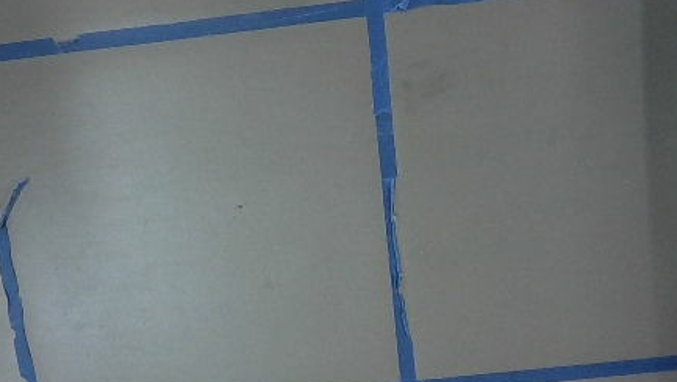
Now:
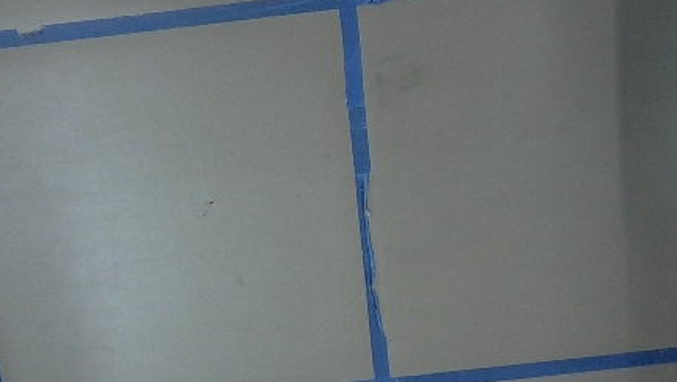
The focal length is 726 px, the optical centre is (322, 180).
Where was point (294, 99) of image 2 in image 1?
[322, 105]
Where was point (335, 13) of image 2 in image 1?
[362, 20]
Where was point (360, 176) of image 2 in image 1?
[386, 180]
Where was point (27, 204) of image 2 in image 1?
[62, 207]
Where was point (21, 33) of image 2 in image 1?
[57, 42]
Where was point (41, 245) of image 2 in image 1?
[75, 247]
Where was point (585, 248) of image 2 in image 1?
[611, 252]
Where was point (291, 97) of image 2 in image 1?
[319, 103]
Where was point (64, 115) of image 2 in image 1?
[98, 121]
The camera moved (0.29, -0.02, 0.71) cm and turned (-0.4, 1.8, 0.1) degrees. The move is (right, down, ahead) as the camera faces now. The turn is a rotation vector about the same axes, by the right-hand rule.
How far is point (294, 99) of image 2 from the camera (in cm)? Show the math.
Match in image 1: (322, 105)
Lens distortion: small
Without the rotation = (322, 105) rotated by (0.4, -1.8, -0.1) degrees = (299, 100)
Parallax in x = 299 - 294 = 5 px, too small to triangulate
Depth: about 42.4 cm
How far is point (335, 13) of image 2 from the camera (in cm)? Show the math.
Match in image 1: (362, 20)
Lens distortion: small
Without the rotation = (362, 20) rotated by (0.4, -1.8, -0.1) degrees = (339, 15)
Parallax in x = 339 - 335 = 4 px, too small to triangulate
Depth: about 41.4 cm
